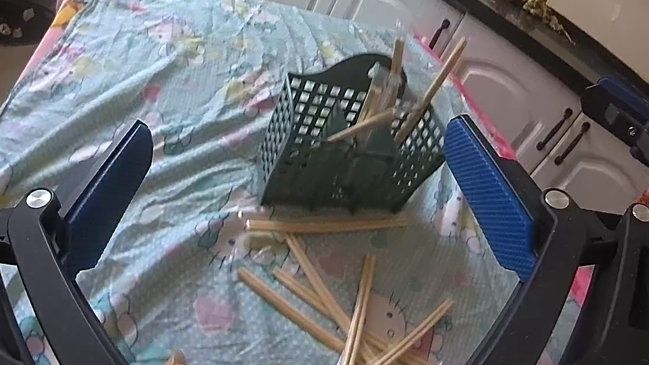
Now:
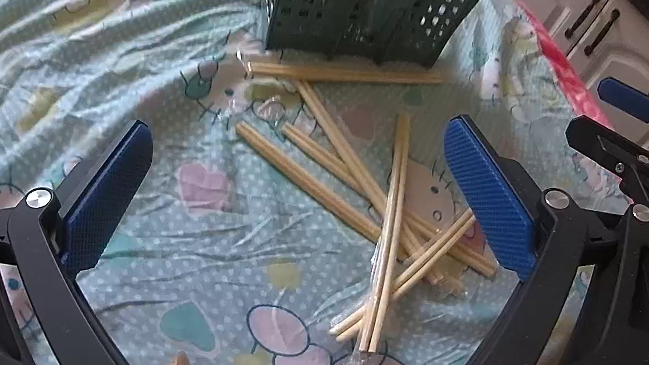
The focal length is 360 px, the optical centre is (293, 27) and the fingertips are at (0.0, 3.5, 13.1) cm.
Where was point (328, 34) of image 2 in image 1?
[312, 193]
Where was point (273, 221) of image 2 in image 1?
[265, 339]
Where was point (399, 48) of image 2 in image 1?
[371, 200]
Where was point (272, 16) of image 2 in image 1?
[268, 181]
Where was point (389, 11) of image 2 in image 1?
[364, 177]
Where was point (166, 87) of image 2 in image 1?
[183, 242]
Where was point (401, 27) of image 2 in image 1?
[373, 185]
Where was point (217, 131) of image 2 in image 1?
[223, 274]
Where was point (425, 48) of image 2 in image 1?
[393, 197]
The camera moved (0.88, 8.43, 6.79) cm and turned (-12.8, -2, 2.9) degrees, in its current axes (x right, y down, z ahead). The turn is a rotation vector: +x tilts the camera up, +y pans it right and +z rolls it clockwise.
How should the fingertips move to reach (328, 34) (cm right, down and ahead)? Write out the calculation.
Same point in image 1: (312, 193)
Lens distortion: too large to triangulate
Depth ≈ 30.1 cm
Right of the camera = (x − centre x) × depth / focal length = (328 − 293) × 30.1 / 360 = 2.9 cm
Down from the camera = (y − centre y) × depth / focal length = (34 − 27) × 30.1 / 360 = 0.6 cm
Offset = (right, down, depth) − fingertips = (2.9, 0.6, 30.1) − (0.0, 3.5, 13.1) = (2.9, -2.9, 17.0) cm
Between the fingers? no
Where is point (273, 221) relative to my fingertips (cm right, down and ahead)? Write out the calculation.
Same point in image 1: (265, 339)
Lens distortion: too large to triangulate
Depth ≈ 18.9 cm
Right of the camera ≈ -1.2 cm
Down from the camera ≈ 11.4 cm
Offset = (right, down, depth) − fingertips = (-1.2, 11.4, 18.9) − (0.0, 3.5, 13.1) = (-1.2, 7.9, 5.8) cm
Between the fingers? no
